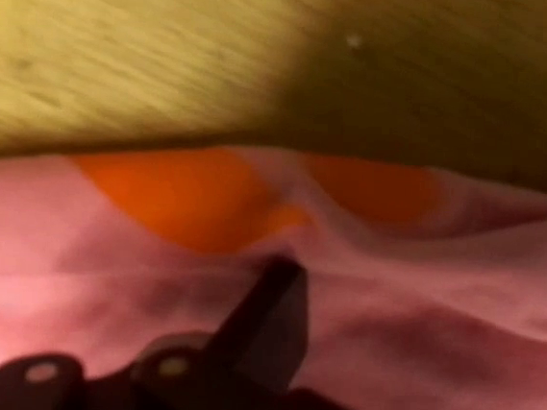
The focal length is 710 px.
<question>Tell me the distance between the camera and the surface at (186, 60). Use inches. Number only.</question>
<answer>5.2</answer>
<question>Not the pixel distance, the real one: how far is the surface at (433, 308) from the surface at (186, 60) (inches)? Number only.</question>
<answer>2.8</answer>
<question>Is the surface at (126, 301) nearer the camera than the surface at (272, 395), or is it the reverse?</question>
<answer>surface at (272, 395)</answer>
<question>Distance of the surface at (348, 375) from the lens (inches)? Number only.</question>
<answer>6.1</answer>
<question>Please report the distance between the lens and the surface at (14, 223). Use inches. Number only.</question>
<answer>5.4</answer>
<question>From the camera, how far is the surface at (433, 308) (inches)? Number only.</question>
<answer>5.9</answer>
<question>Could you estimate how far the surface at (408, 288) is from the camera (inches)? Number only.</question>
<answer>5.7</answer>
